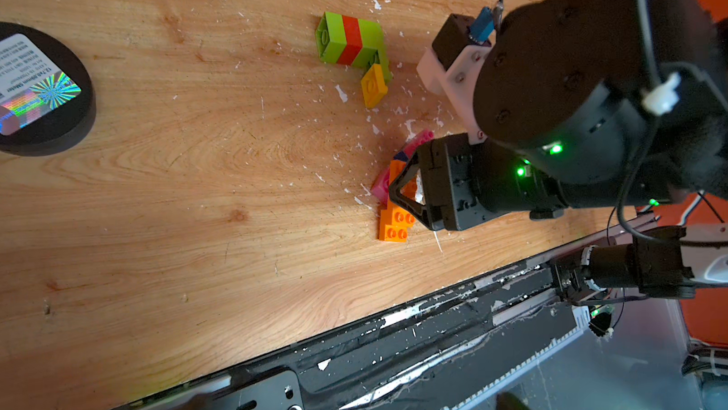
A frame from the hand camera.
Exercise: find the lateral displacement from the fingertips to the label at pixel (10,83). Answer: left by 224 millimetres
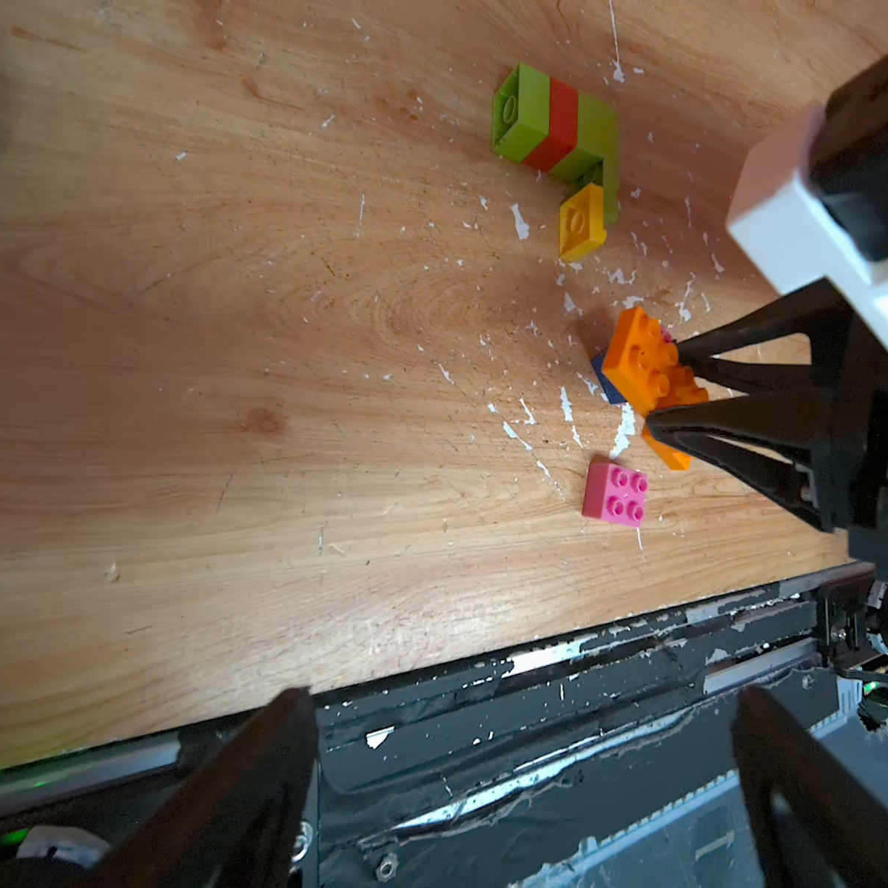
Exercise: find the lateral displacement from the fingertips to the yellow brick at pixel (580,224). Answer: right by 36 millimetres
